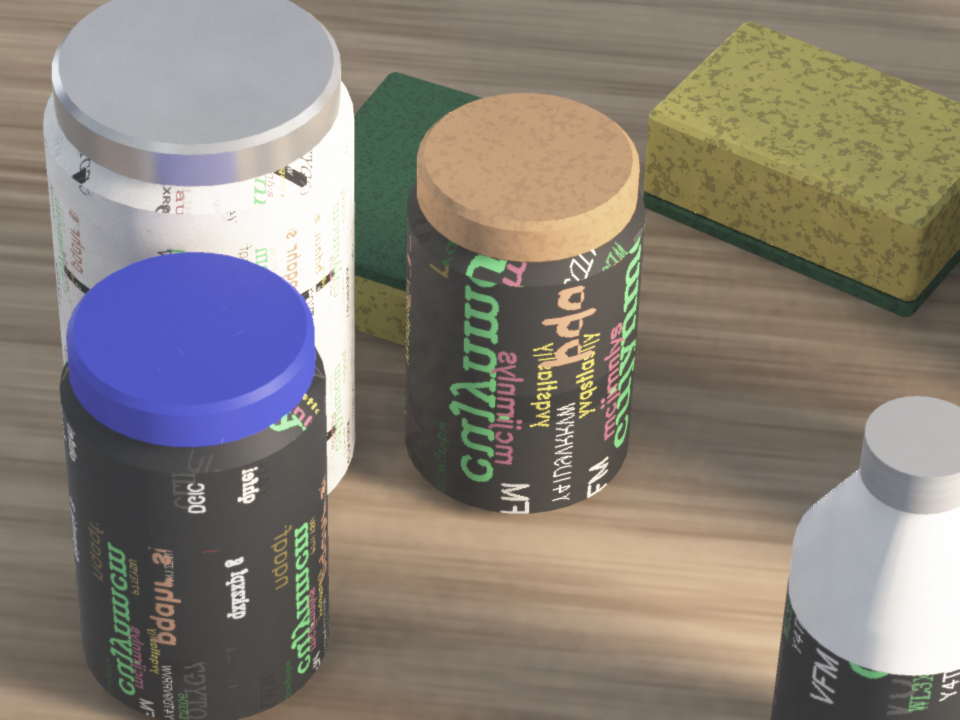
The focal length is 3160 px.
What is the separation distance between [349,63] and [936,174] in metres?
0.23

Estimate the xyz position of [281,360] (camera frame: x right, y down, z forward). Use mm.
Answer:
(-52, 0, 834)

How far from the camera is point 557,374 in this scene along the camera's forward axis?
0.93 m

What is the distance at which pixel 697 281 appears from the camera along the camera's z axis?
1.05m

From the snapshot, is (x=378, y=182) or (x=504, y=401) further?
(x=378, y=182)

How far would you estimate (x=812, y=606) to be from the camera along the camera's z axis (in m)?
0.81

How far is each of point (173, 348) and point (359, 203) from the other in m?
0.21

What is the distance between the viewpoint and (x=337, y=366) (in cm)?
93.8

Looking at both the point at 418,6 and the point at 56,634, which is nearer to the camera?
the point at 56,634

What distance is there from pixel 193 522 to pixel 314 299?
0.10 meters

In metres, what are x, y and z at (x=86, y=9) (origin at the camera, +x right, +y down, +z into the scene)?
(-0.145, -0.129, 1.163)

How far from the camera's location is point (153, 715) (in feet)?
2.94

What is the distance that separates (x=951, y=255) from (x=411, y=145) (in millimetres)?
184

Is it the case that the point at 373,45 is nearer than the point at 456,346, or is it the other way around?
the point at 456,346

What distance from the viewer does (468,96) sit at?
107.8 centimetres

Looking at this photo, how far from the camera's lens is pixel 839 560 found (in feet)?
2.64

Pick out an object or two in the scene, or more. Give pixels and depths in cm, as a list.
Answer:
- sponge (813,166): 103.6 cm

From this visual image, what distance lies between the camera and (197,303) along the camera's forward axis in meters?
0.85
